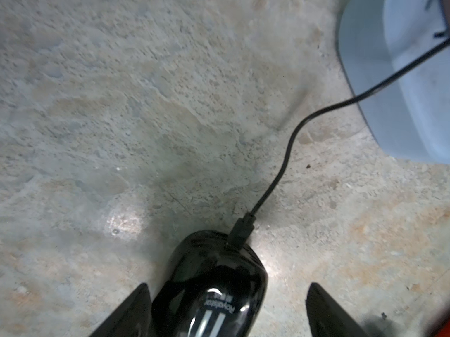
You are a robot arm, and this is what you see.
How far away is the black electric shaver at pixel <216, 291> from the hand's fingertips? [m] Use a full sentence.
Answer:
Measured at the fingertips, my distance to the black electric shaver at pixel <216, 291> is 0.012 m.
